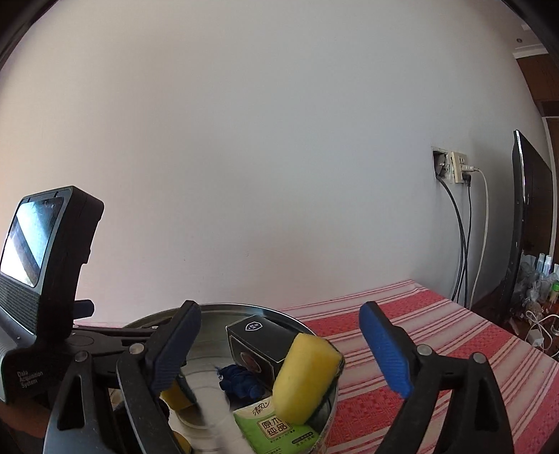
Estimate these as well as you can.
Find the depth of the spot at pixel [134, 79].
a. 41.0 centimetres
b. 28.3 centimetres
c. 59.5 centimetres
b

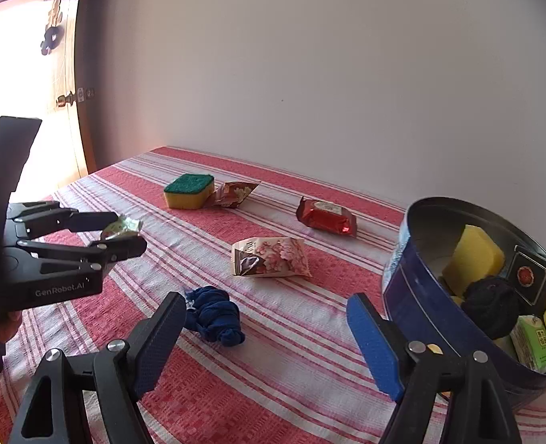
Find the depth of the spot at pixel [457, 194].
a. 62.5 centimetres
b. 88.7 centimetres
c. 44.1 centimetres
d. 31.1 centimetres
d

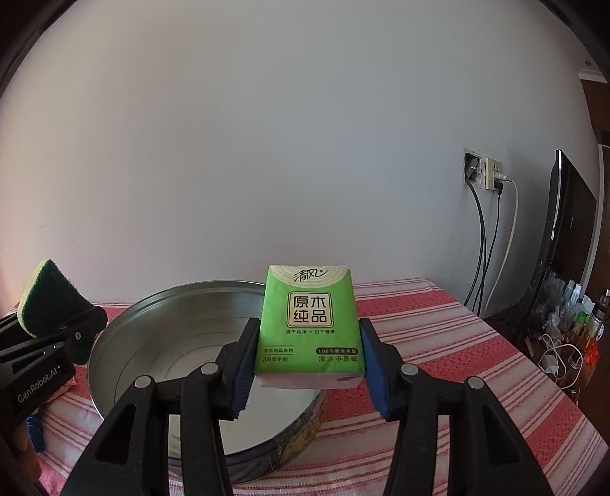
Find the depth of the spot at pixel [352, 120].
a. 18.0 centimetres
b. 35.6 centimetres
b

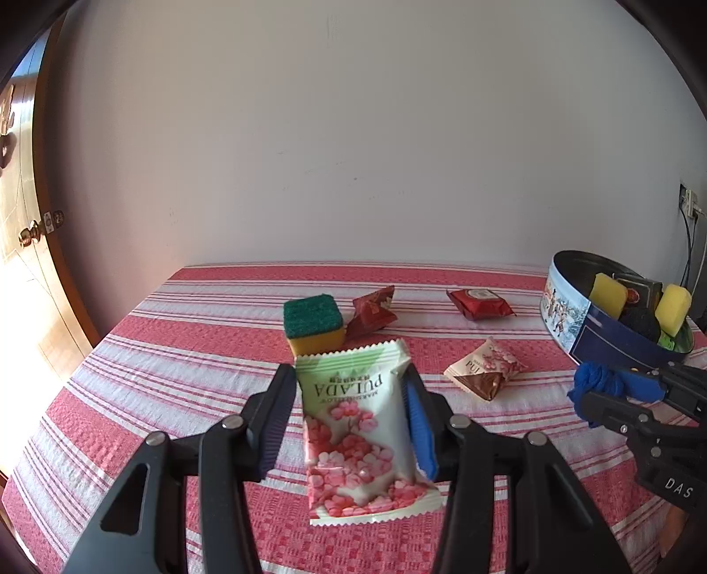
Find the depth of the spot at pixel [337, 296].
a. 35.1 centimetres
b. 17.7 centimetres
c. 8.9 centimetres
a

